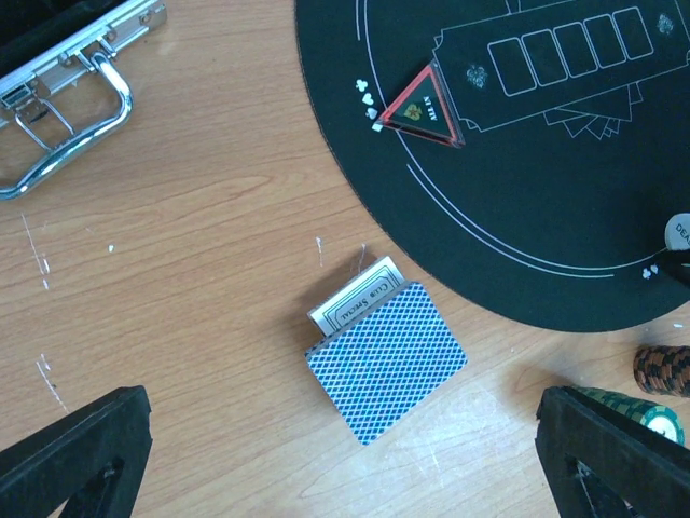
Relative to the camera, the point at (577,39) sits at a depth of 36.4 cm.
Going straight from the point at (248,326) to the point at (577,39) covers 36.7 cm.
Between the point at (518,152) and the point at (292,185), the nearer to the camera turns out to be the point at (292,185).
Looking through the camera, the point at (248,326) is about 27.1 cm away.
